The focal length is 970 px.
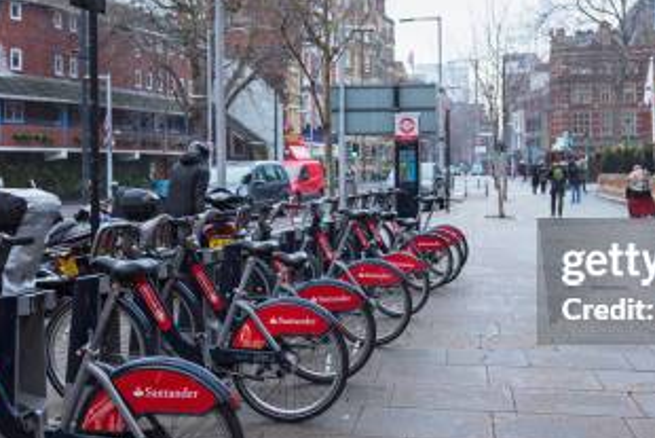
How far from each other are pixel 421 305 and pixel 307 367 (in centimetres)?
363

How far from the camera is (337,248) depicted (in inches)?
375

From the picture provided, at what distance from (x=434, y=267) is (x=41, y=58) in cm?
5076

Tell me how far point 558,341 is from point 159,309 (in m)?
4.04

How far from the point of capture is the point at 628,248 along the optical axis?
1428 cm

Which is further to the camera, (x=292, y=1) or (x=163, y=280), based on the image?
(x=292, y=1)

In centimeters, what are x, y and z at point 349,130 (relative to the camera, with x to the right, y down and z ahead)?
(51, -201, 2191)

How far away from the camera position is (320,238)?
902 centimetres

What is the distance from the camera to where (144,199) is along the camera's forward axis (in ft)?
25.8

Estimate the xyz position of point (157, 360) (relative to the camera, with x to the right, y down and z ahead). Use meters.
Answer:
(-0.68, 0.57, 4.07)

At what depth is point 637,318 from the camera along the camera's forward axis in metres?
9.33

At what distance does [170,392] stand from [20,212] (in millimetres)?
1782

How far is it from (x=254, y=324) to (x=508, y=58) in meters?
32.7

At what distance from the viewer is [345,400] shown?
6284 millimetres

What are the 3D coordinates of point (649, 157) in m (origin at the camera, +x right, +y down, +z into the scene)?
(10.58, -1.98, 30.98)

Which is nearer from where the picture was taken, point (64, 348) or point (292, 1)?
point (64, 348)

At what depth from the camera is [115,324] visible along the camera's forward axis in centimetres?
530

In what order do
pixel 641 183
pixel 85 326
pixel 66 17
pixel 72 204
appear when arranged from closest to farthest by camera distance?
pixel 85 326 → pixel 641 183 → pixel 72 204 → pixel 66 17

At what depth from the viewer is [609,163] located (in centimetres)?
4289

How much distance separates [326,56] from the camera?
80.9ft

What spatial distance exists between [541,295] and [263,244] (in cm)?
546

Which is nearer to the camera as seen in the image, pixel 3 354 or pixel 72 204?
pixel 3 354

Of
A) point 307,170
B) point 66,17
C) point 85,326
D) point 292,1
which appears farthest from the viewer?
point 66,17
